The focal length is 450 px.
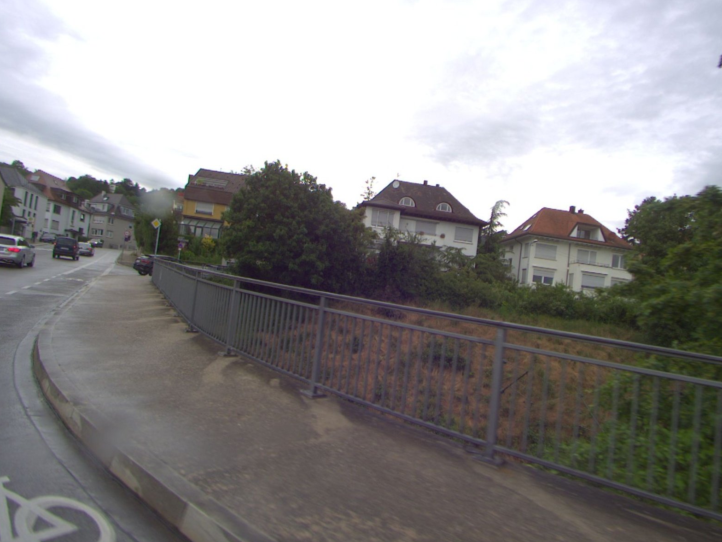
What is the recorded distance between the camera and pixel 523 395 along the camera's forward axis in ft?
91.6

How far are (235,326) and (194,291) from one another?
267cm

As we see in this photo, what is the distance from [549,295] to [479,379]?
495 inches

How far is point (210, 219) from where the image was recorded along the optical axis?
5279 cm

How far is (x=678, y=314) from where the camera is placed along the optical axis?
5134 millimetres

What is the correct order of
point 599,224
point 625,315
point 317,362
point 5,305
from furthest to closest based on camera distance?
point 599,224 > point 625,315 > point 317,362 > point 5,305

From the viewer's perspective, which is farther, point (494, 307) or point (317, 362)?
point (494, 307)

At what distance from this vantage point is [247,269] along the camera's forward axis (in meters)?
29.8

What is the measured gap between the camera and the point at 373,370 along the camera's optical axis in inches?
1089

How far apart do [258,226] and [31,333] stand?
21.3 metres

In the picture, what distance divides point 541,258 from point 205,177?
4276 centimetres

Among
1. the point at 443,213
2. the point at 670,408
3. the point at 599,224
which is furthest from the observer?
the point at 599,224

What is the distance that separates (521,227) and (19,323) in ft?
208

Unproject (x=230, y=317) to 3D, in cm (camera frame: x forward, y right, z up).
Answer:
(723, -205, -71)

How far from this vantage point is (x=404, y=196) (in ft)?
188

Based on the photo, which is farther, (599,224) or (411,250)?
(599,224)

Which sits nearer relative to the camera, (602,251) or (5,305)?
(5,305)

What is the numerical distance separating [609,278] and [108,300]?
5804 centimetres

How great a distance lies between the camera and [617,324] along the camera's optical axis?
35.7 metres

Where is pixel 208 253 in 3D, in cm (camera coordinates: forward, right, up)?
(4873, -1600, 176)

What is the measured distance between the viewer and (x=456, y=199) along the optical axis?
60.3 metres

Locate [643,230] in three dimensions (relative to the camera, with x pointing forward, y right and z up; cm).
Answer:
(3152, 2005, 278)

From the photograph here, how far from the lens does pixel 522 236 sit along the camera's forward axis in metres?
58.2
